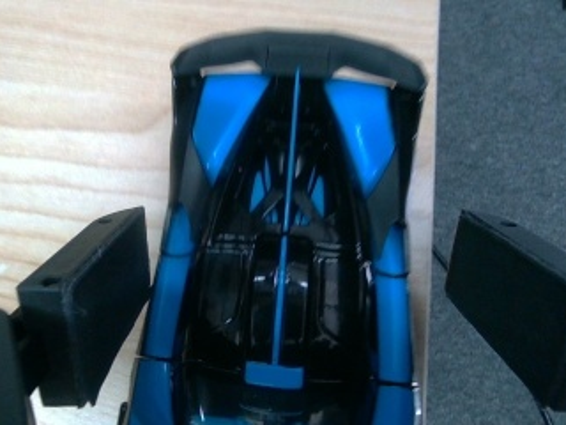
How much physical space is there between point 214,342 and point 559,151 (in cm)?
98.1

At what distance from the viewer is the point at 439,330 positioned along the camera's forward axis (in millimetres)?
724

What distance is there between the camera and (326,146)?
0.287 feet

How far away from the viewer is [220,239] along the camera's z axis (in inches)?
3.28

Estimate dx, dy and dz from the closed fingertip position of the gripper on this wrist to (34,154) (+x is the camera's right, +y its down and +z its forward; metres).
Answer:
(-0.089, -0.027, 0.016)

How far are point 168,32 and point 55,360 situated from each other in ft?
0.425

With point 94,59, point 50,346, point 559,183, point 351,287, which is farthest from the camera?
point 559,183

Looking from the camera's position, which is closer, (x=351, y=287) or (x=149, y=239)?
(x=351, y=287)

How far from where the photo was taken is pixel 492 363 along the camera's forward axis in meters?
0.711

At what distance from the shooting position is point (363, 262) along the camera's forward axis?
0.269 ft

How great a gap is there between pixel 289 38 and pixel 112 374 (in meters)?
0.092

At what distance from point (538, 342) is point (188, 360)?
0.219ft

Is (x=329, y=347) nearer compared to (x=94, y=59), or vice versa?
(x=329, y=347)

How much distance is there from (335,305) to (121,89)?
4.44 inches

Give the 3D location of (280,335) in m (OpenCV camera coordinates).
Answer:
(-0.001, 0.025, 0.077)

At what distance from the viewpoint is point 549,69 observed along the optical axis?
914 mm

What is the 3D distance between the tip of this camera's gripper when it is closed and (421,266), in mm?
42

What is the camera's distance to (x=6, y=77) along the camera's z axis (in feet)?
0.458

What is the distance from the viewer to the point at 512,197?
2.642 ft

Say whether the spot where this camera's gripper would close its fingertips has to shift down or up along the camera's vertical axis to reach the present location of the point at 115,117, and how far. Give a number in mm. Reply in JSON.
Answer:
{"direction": "up", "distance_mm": 41}

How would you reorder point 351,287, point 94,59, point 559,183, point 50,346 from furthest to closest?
point 559,183 > point 94,59 > point 351,287 > point 50,346

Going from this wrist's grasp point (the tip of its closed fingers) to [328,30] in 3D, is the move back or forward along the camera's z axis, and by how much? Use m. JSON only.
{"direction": "forward", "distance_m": 0.038}

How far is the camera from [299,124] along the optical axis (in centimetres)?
8.8

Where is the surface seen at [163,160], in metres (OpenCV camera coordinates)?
(-0.041, -0.018, 0.130)

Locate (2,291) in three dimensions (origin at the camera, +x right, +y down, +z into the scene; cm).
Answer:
(-8.7, 2.4, 11.3)

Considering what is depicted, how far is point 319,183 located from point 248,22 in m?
0.097

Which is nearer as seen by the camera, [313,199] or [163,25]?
[313,199]
